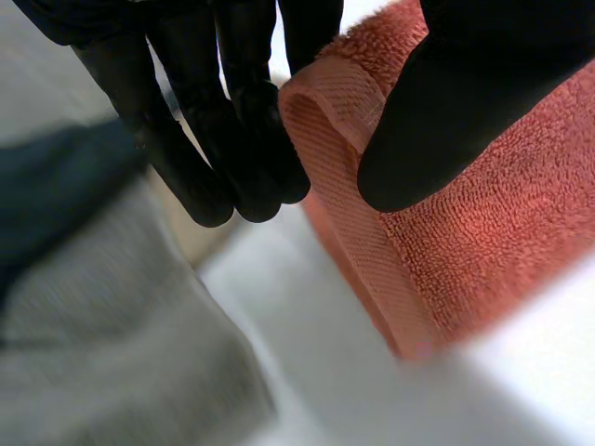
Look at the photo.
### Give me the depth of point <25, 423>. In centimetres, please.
23.3

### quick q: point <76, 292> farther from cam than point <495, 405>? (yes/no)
yes

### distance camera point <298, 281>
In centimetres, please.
26.3

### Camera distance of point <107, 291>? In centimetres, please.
26.5

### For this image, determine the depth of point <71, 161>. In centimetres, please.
26.6

